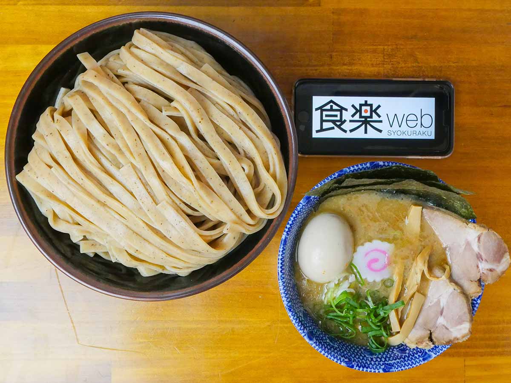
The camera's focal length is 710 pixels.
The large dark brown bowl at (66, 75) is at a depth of 21in.
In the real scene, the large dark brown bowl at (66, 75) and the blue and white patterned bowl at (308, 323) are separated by 11in, point to point.
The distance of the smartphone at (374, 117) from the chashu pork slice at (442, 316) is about 7in.
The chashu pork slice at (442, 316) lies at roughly 23in from the camera.
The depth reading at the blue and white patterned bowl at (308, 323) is 23in.
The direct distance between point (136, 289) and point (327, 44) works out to 11in.
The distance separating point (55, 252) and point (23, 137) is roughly 4in.
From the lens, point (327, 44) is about 24in away.
